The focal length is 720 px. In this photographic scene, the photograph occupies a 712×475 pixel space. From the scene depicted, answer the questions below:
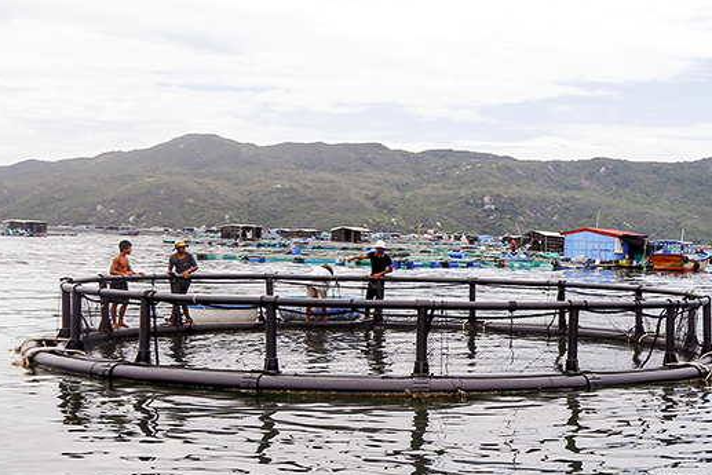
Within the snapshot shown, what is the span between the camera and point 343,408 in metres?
10.2

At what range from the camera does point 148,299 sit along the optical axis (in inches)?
450

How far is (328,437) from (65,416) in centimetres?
373

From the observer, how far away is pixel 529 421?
964 centimetres

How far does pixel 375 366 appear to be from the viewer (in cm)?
1338

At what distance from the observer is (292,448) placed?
8395 mm

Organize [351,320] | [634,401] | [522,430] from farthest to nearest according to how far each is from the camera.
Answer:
[351,320] → [634,401] → [522,430]

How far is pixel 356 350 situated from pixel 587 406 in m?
5.87

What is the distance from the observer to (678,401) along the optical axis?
11.2m

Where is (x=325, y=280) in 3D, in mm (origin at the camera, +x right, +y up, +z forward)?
(-690, -983, 16566)

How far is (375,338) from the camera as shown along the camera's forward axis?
17040 mm

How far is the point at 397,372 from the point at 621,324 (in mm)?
7508

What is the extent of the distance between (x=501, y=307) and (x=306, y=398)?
318cm

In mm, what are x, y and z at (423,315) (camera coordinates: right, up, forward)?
(994, -1156, 10555)

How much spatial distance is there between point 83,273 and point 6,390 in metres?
51.2

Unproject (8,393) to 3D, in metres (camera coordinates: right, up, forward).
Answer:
(-5.43, -2.44, 11.46)

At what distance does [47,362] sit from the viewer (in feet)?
42.4

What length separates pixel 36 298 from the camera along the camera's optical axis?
32908 millimetres

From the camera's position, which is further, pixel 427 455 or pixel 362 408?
pixel 362 408

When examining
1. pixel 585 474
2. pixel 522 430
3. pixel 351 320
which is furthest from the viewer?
pixel 351 320

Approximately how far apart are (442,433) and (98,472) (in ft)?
13.3

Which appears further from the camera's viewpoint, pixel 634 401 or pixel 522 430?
pixel 634 401

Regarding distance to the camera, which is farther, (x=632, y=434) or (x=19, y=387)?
(x=19, y=387)
